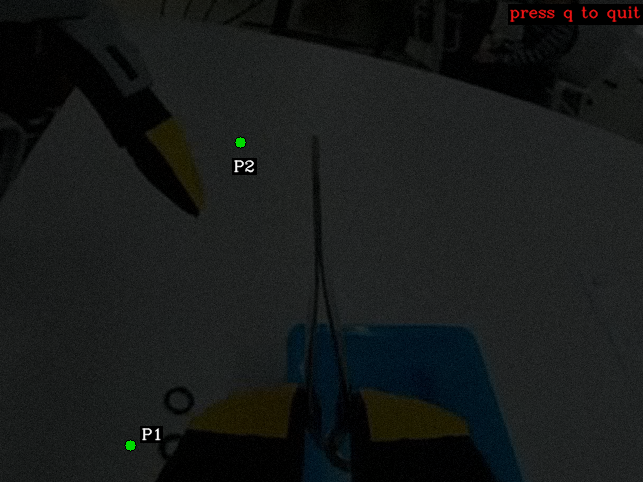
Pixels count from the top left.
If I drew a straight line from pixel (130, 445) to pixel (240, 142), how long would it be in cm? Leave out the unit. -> 31.3
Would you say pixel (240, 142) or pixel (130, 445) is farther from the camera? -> pixel (240, 142)
